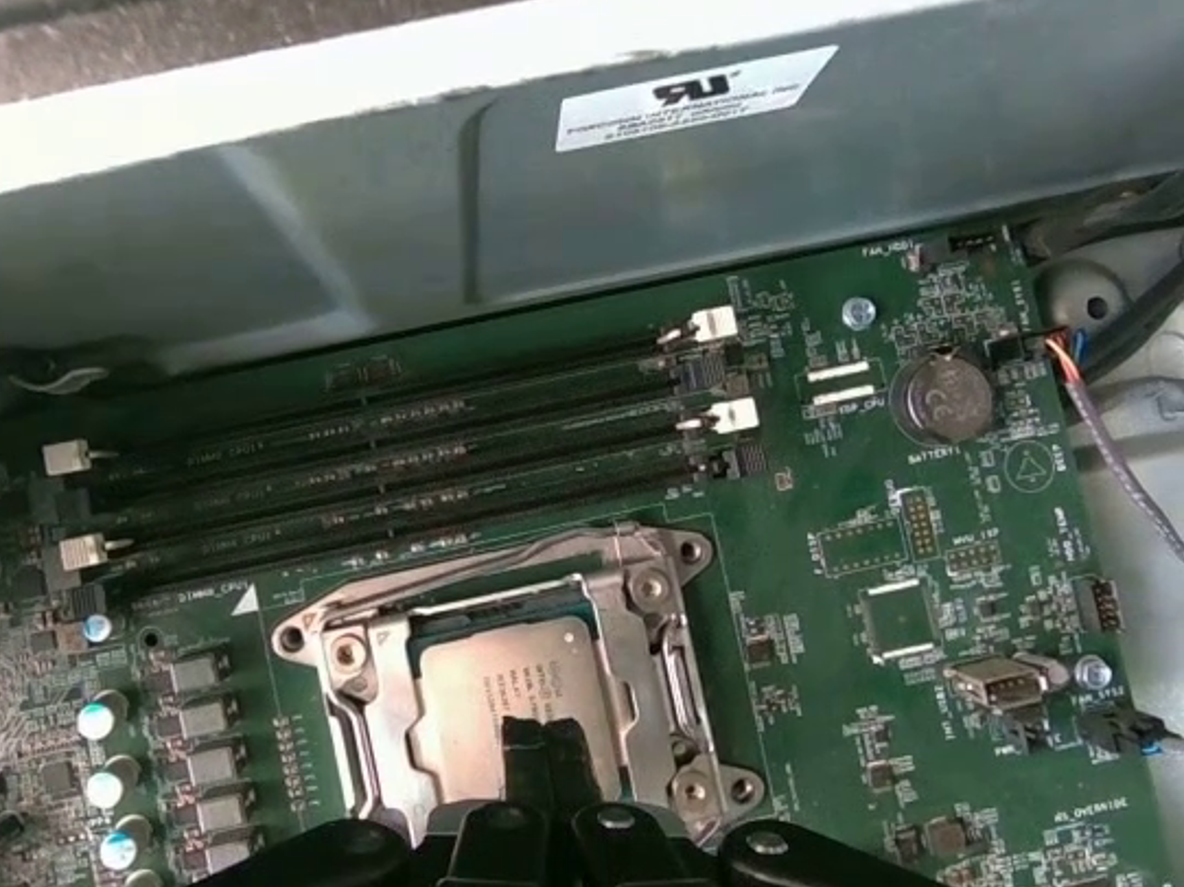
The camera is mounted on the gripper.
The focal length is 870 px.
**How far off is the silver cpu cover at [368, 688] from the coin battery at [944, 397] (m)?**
0.149 meters

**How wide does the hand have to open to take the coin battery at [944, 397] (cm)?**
2.3 centimeters

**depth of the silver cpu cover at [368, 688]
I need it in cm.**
19.5 centimeters

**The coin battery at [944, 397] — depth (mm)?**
200 millimeters

